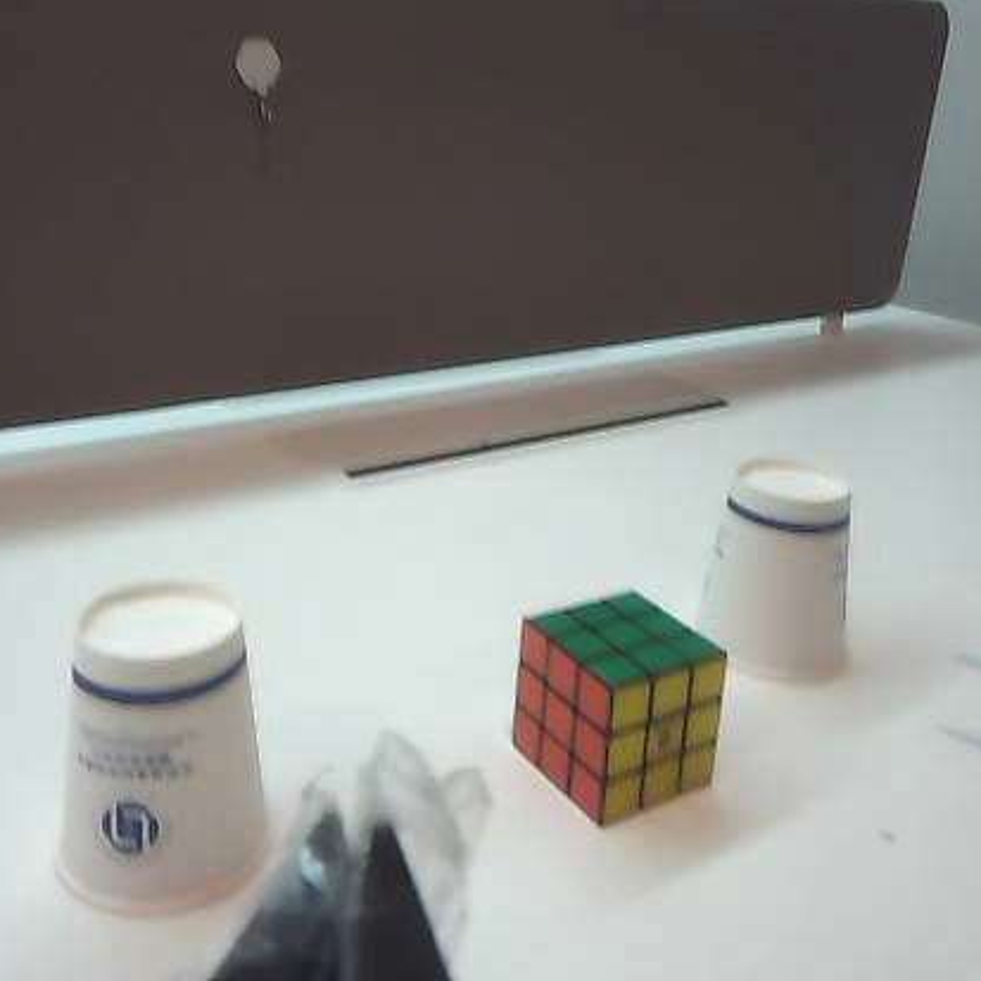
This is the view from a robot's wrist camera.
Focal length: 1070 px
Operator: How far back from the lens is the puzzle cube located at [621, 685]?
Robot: I'd estimate 379 millimeters.
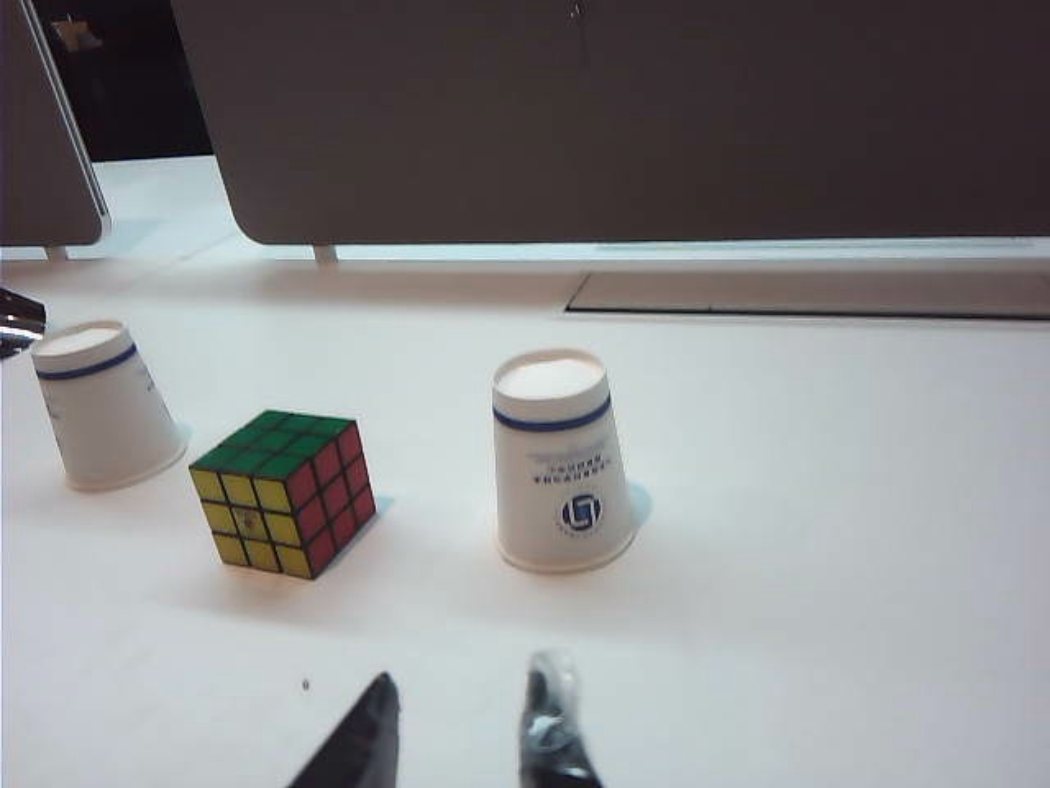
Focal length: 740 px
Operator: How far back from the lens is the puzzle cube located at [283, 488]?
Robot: I'd estimate 338 millimeters.
